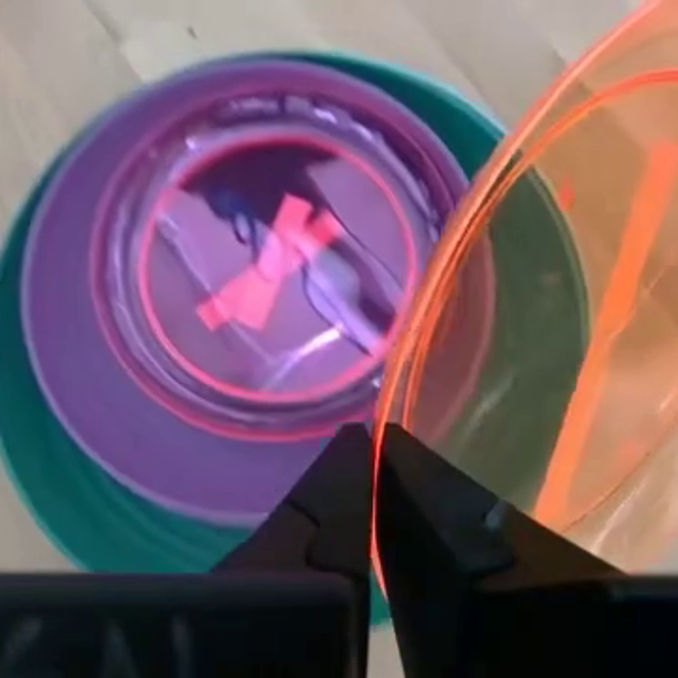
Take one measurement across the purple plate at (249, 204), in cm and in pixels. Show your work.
Real size ≈ 19.3 cm
Opposite edges: (129, 487), (308, 66)
Size in pixels = √((308 - 129)² + (487 - 66)²) = 457 px
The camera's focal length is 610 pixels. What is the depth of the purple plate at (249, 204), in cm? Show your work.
Depth = focal length × real size / size in pixels = 610 × 19.3 / 457 = 25.8 cm
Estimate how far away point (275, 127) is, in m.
0.281
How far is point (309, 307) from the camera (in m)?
0.274
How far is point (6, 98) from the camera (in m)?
0.325
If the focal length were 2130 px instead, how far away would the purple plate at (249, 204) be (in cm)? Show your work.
Depth = focal length × real size / size in pixels = 2130 × 19.3 / 457 = 90.0 cm
